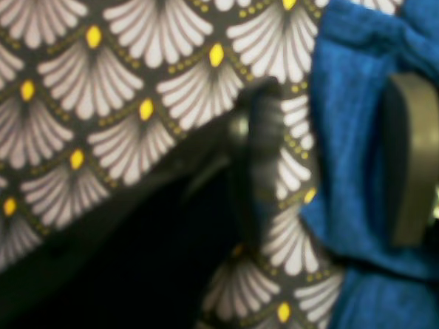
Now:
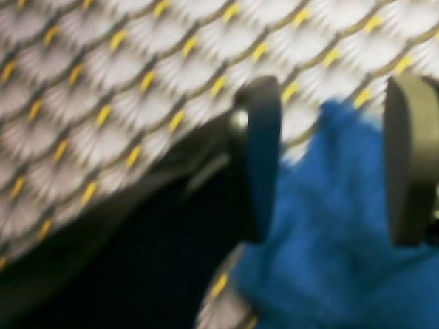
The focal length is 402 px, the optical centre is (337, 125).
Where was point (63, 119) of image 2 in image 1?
out of view
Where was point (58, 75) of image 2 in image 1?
out of view
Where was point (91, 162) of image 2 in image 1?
out of view
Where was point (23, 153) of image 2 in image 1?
out of view
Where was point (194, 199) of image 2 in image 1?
on the gripper
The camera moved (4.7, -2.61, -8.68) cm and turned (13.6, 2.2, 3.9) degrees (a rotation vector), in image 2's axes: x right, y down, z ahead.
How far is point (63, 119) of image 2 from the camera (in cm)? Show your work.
Same point in image 1: out of view, so can't triangulate
Depth by eye ≈ 21.4 cm
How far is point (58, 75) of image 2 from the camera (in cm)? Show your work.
Same point in image 1: out of view, so can't triangulate
Depth by eye ≈ 21.6 cm
